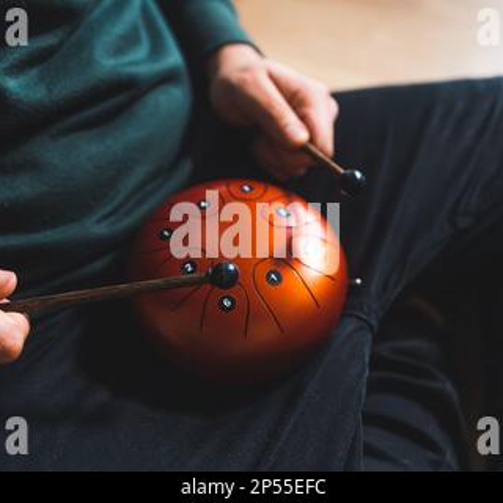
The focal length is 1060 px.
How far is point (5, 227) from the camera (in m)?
0.76
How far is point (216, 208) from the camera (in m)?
0.77
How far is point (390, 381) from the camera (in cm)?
84.6
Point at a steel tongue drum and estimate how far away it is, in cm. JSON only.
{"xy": [258, 283], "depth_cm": 73.7}
